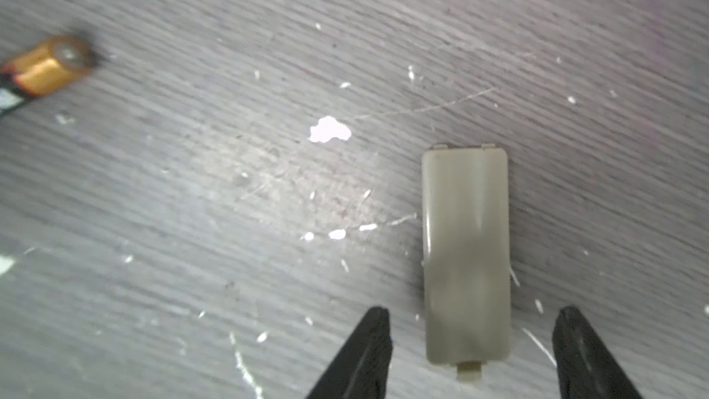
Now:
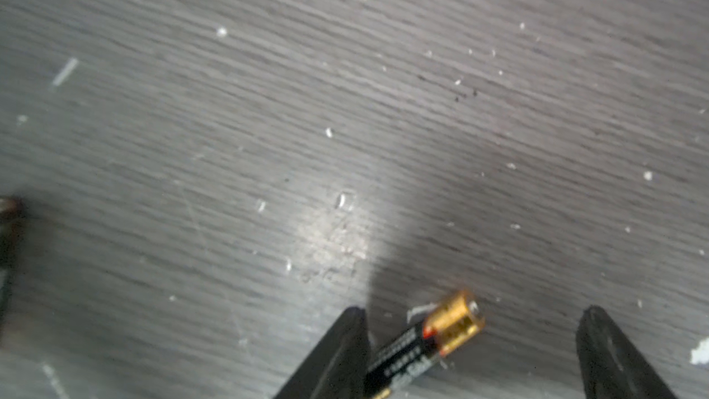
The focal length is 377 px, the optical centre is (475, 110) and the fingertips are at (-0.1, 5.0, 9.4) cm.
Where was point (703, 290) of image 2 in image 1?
[321, 66]
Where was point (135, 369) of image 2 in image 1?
out of view
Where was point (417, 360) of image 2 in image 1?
out of view
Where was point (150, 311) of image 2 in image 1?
out of view
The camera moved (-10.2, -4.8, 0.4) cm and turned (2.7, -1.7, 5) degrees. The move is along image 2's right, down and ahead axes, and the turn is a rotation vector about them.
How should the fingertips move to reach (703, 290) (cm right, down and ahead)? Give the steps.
In image 1: (321, 66)
Lens distortion: small
Without the rotation = (321, 66) rotated by (-2.7, 1.7, -5) degrees = (332, 97)
Parallax in x = 332 - 703 = -371 px
Pixels from centre = 332 - 475 = -143 px
Depth = (focal length × move right - pixels from centre × move ahead) / parallax = (377 × (-10.2) - (-143) × 0.4) / (-371) = (-3845.4 - (-57.2)) / (-371) = -3788.2 / (-371) = 10.2 cm
Right of the camera ≈ 6.2 cm
Down from the camera ≈ 4.6 cm
Offset = (right, down, depth) - fingertips = (6.2, 4.6, 10.2) - (-0.1, 5.0, 9.4) = (6.3, -0.4, 0.8) cm
Between the fingers? no
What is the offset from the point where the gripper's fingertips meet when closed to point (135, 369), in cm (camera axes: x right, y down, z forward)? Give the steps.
In image 1: out of view, so can't triangulate
Depth ≈ 10.3 cm
Right of the camera ≈ -9.3 cm
Down from the camera ≈ 6.6 cm
Offset = (right, down, depth) - fingertips = (-9.3, 6.6, 10.3) - (-0.1, 5.0, 9.4) = (-9.2, 1.6, 0.9) cm
Between the fingers? no
